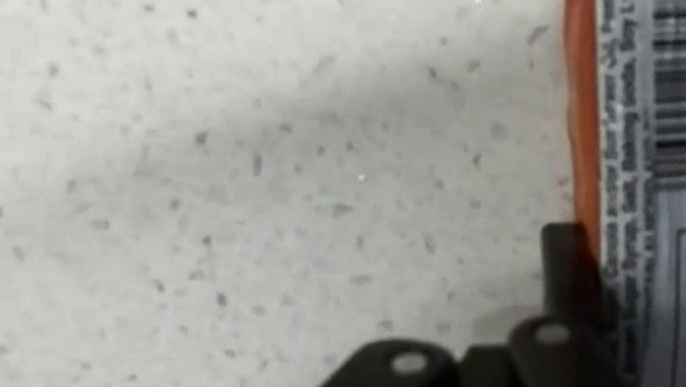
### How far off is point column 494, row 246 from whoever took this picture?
17.9 centimetres from the camera.

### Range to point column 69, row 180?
The depth is 18.9 centimetres.

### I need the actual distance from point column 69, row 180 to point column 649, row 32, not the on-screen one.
Approximately 11.1 centimetres.

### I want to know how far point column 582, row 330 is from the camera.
I'd estimate 12.5 centimetres.

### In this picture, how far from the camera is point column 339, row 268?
Its depth is about 18.5 centimetres.

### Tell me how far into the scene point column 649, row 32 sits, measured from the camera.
13.1 centimetres, roughly.

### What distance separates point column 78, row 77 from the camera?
I'd estimate 18.3 centimetres.

